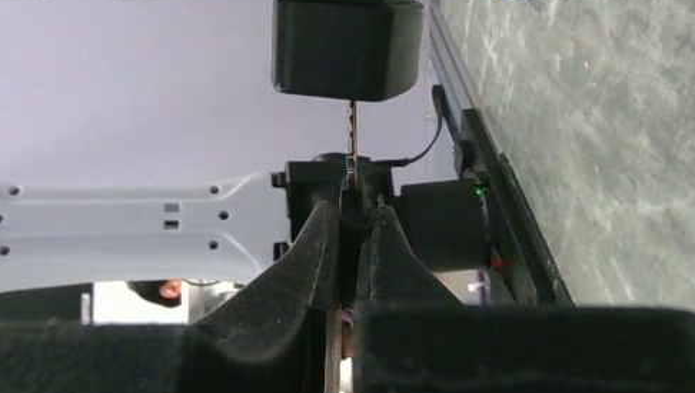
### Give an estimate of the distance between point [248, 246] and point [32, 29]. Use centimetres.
40.9 cm.

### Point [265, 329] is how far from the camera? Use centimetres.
7.5 cm.

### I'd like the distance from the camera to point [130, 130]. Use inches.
27.8 in.

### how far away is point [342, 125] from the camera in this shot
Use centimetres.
71.7 cm.

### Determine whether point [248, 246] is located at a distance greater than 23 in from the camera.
No.

